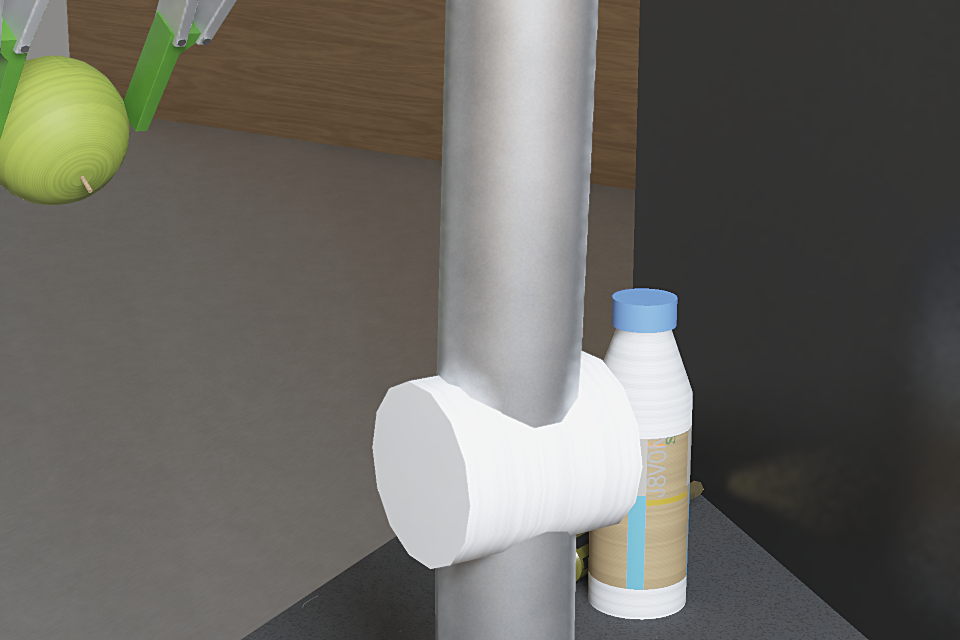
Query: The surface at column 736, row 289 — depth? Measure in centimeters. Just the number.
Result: 103.8
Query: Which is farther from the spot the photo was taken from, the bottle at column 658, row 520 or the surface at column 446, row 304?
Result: bottle at column 658, row 520
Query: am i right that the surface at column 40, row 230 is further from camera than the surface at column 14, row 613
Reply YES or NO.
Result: YES
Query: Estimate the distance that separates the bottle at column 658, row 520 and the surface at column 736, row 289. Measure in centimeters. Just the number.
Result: 15.7
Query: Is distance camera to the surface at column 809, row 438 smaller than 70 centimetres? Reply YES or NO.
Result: NO
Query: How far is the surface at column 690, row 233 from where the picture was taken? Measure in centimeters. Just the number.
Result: 109.0
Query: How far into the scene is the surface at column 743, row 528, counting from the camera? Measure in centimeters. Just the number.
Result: 105.4
